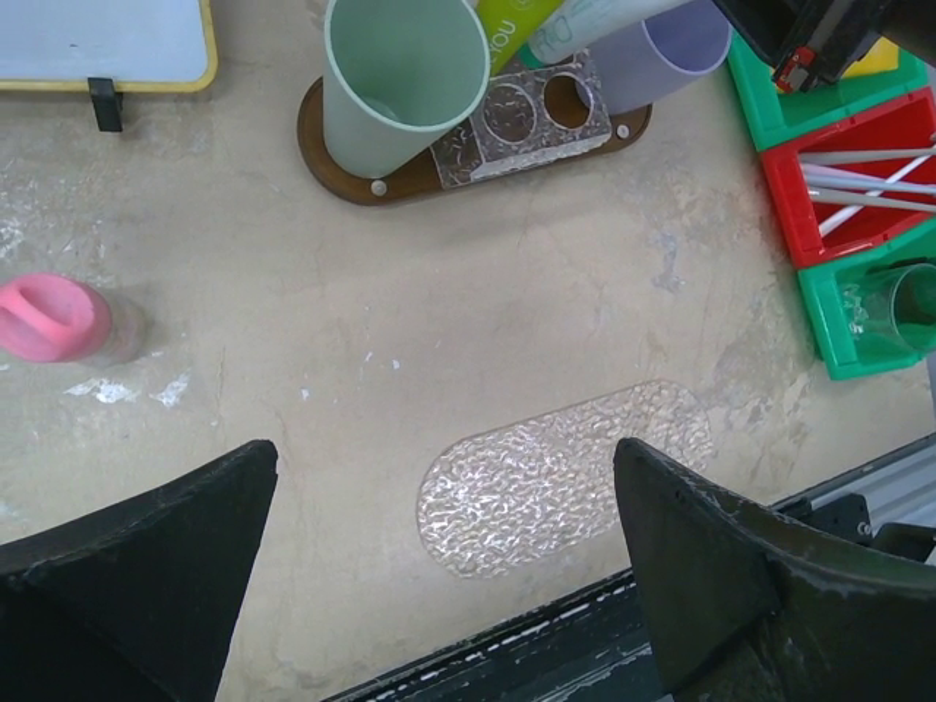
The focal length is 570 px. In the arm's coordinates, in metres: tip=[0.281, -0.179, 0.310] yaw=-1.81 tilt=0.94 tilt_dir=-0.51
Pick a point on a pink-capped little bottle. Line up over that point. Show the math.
Pink-capped little bottle: at (56, 321)
Spot straight below the gripper: (323, 411)
Gap right in the picture ≈ -0.132 m
Gap up in the picture ≈ 0.047 m
Picture right, in the arm's axes = (cos(yaw), sin(yaw)) = (cos(-1.81), sin(-1.81)) = (-0.237, -0.972)
Picture up, in the arm's axes = (-sin(yaw), cos(yaw)) = (0.972, -0.237)
Move = gap right · picture right + gap up · picture up = -0.132 · (-0.237, -0.972) + 0.047 · (0.972, -0.237) = (0.077, 0.117) m
Goal = tip + move = (0.281, -0.179) + (0.077, 0.117) = (0.358, -0.062) m
Length of the move = √(0.077² + 0.117²) = 0.140 m
Lined up before moving (within 0.02 m)? 0.140 ≥ 0.02, so no
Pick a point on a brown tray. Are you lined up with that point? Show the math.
Brown tray: at (417, 179)
Spot straight below the gripper: (323, 411)
Gap right in the picture ≈ 0.062 m
Gap up in the picture ≈ 0.173 m
Picture right, in the arm's axes = (cos(yaw), sin(yaw)) = (cos(-1.81), sin(-1.81)) = (-0.237, -0.972)
Picture up, in the arm's axes = (-sin(yaw), cos(yaw)) = (0.972, -0.237)
Move = gap right · picture right + gap up · picture up = 0.062 · (-0.237, -0.972) + 0.173 · (0.972, -0.237) = (0.153, -0.101) m
Goal = tip + move = (0.281, -0.179) + (0.153, -0.101) = (0.434, -0.280) m
Length of the move = √(0.153² + (-0.101)²) = 0.183 m
Lined up (within 0.02 m)? 0.183 ≥ 0.02, so no
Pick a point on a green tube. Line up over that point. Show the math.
Green tube: at (508, 21)
Spot straight below the gripper: (323, 411)
Gap right in the picture ≈ 0.084 m
Gap up in the picture ≈ 0.228 m
Picture right, in the arm's axes = (cos(yaw), sin(yaw)) = (cos(-1.81), sin(-1.81)) = (-0.237, -0.972)
Picture up, in the arm's axes = (-sin(yaw), cos(yaw)) = (0.972, -0.237)
Move = gap right · picture right + gap up · picture up = 0.084 · (-0.237, -0.972) + 0.228 · (0.972, -0.237) = (0.202, -0.136) m
Goal = tip + move = (0.281, -0.179) + (0.202, -0.136) = (0.483, -0.315) m
Length of the move = √(0.202² + (-0.136)²) = 0.244 m
Lined up before moving (within 0.02 m)? 0.244 ≥ 0.02, so no
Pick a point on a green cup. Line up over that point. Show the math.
Green cup: at (407, 72)
Spot straight below the gripper: (323, 411)
Gap right in the picture ≈ 0.040 m
Gap up in the picture ≈ 0.221 m
Picture right, in the arm's axes = (cos(yaw), sin(yaw)) = (cos(-1.81), sin(-1.81)) = (-0.237, -0.972)
Picture up, in the arm's axes = (-sin(yaw), cos(yaw)) = (0.972, -0.237)
Move = gap right · picture right + gap up · picture up = 0.040 · (-0.237, -0.972) + 0.221 · (0.972, -0.237) = (0.205, -0.091) m
Goal = tip + move = (0.281, -0.179) + (0.205, -0.091) = (0.486, -0.270) m
Length of the move = √(0.205² + (-0.091)²) = 0.224 m
Lined up before moving (within 0.02 m)? 0.224 ≥ 0.02, so no
